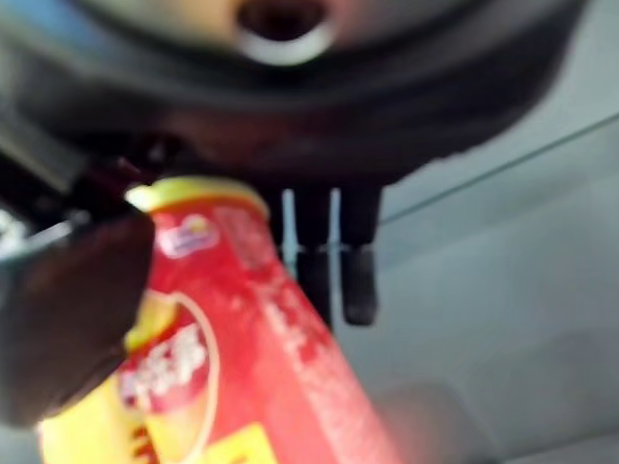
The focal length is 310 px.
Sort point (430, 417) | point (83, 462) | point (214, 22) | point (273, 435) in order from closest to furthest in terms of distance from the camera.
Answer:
point (214, 22), point (273, 435), point (83, 462), point (430, 417)

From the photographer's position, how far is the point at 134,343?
3.02 inches

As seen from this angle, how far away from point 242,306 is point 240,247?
0.64 inches

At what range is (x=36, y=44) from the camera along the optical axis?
0.042m

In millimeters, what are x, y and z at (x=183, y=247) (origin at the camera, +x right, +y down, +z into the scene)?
(-32, 4, 79)

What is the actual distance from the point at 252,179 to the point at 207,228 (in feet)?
0.061

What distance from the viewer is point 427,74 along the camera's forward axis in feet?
0.161

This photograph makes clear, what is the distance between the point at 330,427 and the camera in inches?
2.65

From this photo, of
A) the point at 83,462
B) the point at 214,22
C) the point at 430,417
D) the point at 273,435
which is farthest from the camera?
the point at 430,417

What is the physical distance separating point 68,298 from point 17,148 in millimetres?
26

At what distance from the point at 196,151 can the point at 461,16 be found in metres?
0.051

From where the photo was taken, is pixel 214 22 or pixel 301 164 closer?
pixel 214 22

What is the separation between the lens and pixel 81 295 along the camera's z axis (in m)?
0.058

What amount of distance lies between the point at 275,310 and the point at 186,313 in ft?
0.069

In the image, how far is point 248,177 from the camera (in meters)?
0.086

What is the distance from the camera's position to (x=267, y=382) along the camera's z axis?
0.069 metres

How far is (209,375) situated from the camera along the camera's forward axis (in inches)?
2.75

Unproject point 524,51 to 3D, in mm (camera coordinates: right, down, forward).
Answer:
(33, -27, 49)

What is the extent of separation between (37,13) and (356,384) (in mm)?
91

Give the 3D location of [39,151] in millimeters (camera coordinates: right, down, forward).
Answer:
(-44, -13, 52)

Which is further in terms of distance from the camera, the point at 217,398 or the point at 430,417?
the point at 430,417

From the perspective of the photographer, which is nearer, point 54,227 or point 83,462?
point 54,227

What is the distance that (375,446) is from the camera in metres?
0.072
